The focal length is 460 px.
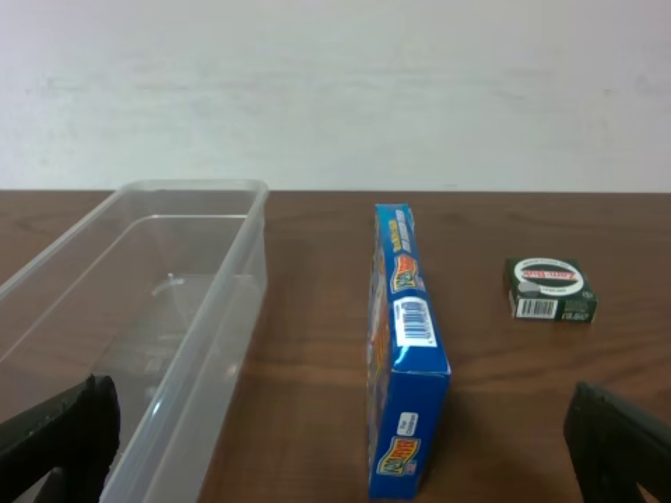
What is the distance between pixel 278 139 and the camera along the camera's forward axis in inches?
22.89

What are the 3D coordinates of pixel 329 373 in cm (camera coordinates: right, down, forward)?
(-0.5, 9.0, 33.4)

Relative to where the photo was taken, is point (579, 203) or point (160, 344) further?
point (579, 203)

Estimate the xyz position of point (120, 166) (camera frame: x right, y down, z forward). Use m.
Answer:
(-0.296, -0.117, 0.626)

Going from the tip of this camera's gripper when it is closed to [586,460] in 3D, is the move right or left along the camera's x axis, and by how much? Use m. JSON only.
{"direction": "right", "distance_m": 0.048}

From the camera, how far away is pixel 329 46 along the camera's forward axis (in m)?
0.52

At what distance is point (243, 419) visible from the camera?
30.1 centimetres

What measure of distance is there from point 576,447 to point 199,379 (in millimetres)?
194

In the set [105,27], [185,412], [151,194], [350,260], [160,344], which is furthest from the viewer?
[105,27]

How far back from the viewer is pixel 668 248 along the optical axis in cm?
47.1

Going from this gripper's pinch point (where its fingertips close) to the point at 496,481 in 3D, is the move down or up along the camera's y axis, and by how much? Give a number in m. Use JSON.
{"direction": "down", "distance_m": 0.097}

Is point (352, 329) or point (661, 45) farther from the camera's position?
point (661, 45)

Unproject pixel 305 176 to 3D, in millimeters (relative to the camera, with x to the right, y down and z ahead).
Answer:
(-40, -100, 606)

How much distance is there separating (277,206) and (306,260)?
0.457 feet

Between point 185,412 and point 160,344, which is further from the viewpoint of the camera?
point 160,344

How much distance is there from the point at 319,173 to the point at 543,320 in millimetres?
338

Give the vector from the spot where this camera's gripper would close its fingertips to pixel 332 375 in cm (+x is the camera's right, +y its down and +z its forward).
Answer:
(-0.4, 5.6, 23.7)

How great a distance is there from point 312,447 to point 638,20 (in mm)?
549

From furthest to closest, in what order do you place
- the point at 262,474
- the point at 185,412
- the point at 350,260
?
the point at 350,260, the point at 262,474, the point at 185,412

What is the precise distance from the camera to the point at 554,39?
0.50 metres

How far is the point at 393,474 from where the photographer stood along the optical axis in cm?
23.9

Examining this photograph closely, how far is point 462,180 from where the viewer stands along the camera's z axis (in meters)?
0.59

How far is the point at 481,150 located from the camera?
56.8 cm

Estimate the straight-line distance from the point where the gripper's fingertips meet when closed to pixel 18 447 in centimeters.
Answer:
5.6

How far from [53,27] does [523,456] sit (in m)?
0.66

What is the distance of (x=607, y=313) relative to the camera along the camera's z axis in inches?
15.03

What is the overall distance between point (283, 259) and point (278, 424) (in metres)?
0.21
